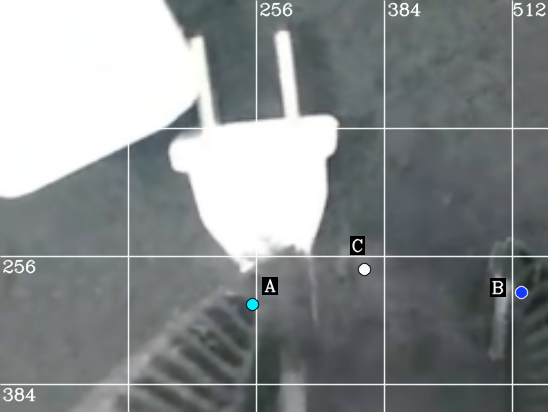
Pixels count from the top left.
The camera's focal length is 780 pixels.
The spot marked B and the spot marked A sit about 4 cm from each other.
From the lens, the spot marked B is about 11 cm away.
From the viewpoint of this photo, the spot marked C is 14 cm away.
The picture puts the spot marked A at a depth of 12 cm.
